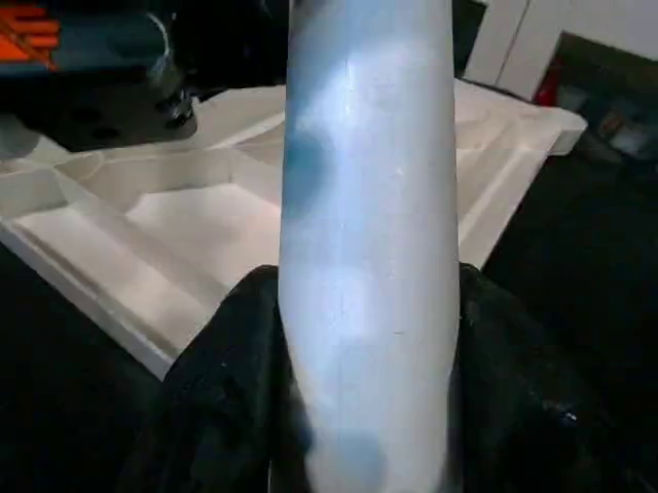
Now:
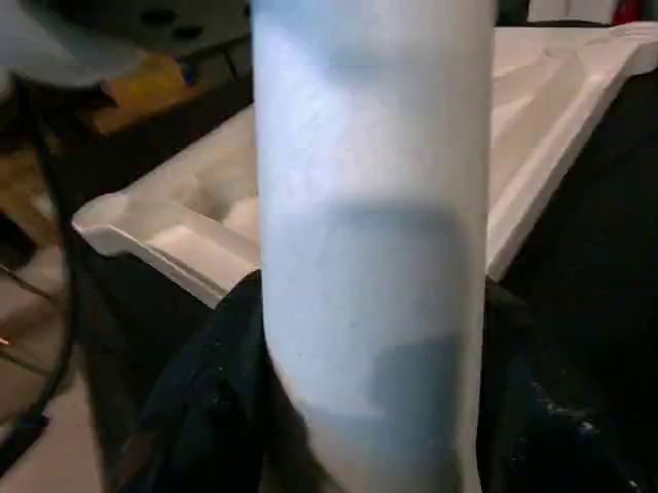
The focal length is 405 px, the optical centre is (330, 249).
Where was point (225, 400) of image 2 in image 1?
on the gripper
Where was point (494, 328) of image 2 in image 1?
on the gripper
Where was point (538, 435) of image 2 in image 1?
on the gripper
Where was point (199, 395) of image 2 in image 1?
on the gripper
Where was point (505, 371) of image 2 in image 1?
on the gripper
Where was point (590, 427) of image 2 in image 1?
on the gripper
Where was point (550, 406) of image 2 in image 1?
on the gripper
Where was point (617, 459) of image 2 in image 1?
on the gripper
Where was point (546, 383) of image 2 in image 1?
on the gripper
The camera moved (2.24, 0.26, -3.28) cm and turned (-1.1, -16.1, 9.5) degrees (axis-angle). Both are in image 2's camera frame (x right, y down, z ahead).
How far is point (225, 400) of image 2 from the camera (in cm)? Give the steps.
Same point in image 1: it moves with the camera, so can't triangulate
Estimated depth ≈ 6.4 cm
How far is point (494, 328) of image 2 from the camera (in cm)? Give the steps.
Same point in image 1: it moves with the camera, so can't triangulate
Estimated depth ≈ 7.6 cm
